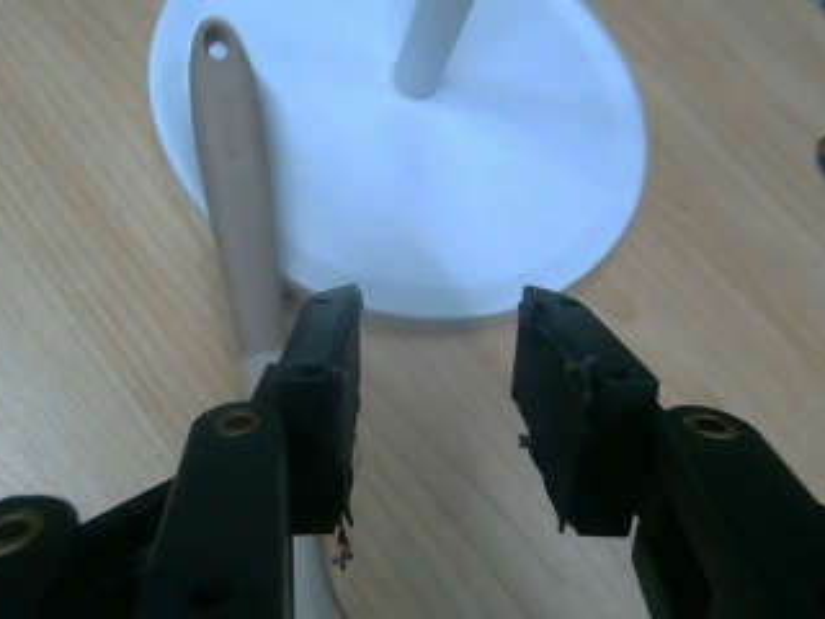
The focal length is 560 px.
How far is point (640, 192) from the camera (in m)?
0.236
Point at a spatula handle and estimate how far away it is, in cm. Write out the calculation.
Location: (241, 210)
Endpoints: (210, 206), (271, 196)
Apparent span = sqrt((271 - 210)^2 + (206 - 196)^2) = 62 px
Actual span ≈ 2.0 cm
Depth = focal length * actual span / apparent span = 560 * 2.0 / 62 = 18.1 cm
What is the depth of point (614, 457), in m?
0.074
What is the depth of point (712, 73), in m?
0.285
